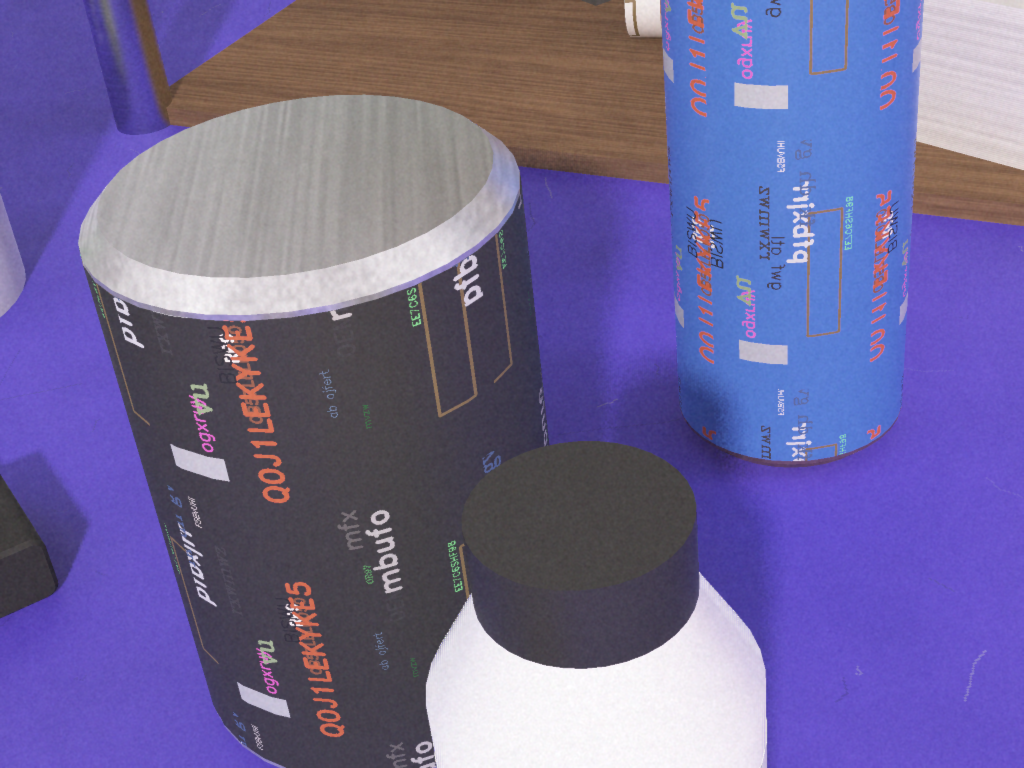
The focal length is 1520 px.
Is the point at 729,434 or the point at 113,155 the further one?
the point at 113,155

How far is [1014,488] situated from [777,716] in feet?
0.288

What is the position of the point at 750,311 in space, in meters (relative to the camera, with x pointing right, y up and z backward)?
(0.051, 0.016, -0.326)

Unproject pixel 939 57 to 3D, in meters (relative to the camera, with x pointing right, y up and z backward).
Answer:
(0.126, 0.096, -0.448)

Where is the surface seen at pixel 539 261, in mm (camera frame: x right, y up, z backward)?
(8, 36, -443)

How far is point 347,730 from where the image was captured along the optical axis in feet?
0.895

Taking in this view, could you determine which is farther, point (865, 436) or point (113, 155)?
point (113, 155)

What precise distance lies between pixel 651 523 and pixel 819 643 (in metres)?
0.127

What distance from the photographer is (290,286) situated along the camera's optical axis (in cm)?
22.4

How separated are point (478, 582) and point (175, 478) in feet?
0.265

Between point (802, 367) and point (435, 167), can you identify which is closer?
point (435, 167)

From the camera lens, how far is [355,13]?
611mm

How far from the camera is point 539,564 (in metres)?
0.186

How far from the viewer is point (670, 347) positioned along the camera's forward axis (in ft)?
1.308

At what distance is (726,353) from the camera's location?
336 millimetres

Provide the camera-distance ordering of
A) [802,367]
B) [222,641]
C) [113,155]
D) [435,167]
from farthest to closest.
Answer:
[113,155] > [802,367] > [222,641] > [435,167]

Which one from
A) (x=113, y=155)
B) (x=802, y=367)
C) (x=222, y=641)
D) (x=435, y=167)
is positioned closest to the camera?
(x=435, y=167)

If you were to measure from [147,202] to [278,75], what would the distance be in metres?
0.327

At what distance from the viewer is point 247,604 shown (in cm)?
26.0

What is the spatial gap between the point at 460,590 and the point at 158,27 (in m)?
0.445

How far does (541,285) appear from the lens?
0.432 m

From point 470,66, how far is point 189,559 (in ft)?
1.071

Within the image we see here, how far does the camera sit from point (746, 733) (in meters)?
0.198
